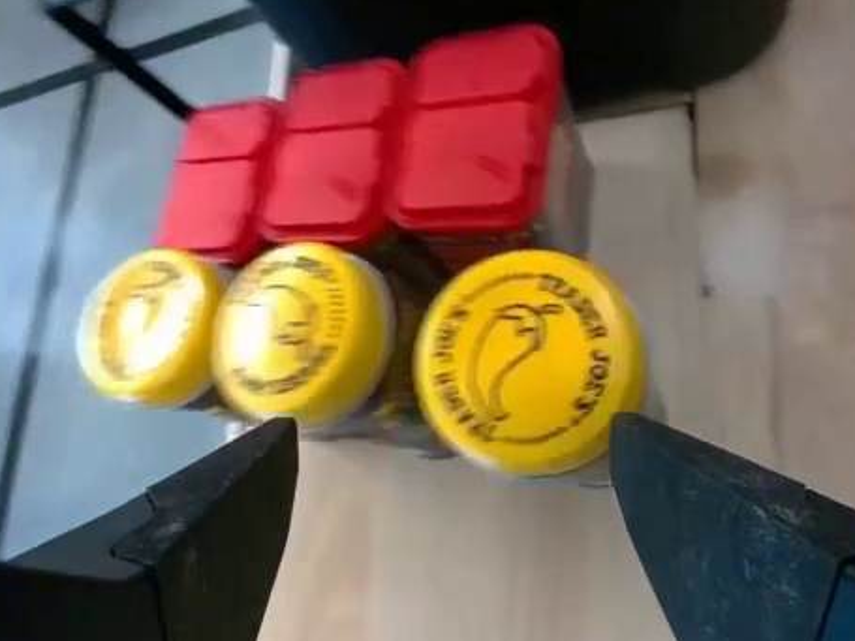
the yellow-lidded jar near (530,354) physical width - 4.9cm
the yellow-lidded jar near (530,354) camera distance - 12.8cm
